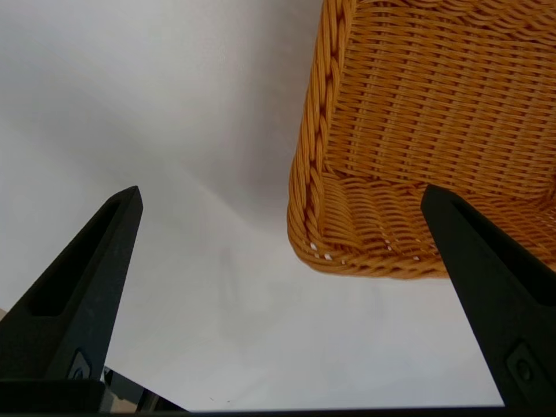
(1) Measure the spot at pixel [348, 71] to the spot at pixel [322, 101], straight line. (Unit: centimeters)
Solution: 8.5 centimeters
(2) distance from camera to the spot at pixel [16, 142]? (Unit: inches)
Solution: 8.7 inches
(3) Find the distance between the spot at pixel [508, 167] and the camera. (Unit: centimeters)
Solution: 30.3 centimeters
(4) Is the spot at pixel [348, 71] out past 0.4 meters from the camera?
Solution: no
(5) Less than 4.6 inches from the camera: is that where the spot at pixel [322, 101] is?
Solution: no
